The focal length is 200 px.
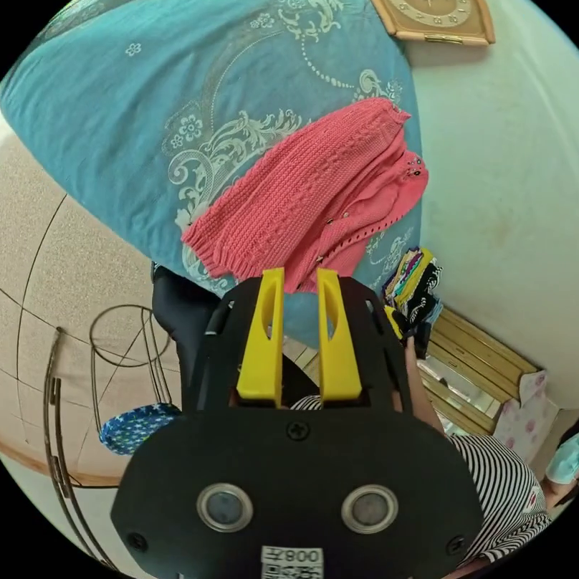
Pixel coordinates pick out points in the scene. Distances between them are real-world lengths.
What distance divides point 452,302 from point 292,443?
177.6 cm

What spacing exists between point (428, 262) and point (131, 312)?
5.045 ft

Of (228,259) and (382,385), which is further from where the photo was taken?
(228,259)

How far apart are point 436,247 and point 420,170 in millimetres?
666

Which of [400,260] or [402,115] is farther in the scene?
[400,260]

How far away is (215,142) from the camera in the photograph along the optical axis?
25.9 centimetres

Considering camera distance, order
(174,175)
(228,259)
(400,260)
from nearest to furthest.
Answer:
1. (174,175)
2. (228,259)
3. (400,260)

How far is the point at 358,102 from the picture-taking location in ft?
1.135

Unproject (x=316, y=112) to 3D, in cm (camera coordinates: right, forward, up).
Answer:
(5.4, 32.4, 37.5)

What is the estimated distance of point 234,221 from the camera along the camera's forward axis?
0.337 metres

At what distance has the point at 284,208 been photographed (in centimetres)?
35.6

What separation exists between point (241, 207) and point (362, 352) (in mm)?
331

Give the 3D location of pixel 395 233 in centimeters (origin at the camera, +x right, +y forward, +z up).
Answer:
(47.4, 79.9, 24.7)

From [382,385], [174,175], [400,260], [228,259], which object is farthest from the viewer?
[400,260]

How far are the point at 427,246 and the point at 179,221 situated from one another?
1328 millimetres

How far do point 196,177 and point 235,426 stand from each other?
340mm

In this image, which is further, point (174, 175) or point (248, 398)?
point (174, 175)

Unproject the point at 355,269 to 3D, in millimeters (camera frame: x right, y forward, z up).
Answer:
(245, 716, 74)

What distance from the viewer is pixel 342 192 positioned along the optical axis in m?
0.441

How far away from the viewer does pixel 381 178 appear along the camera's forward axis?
0.497m

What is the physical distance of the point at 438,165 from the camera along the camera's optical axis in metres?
0.631

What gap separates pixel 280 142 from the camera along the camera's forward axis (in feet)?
1.041

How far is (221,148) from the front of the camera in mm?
271
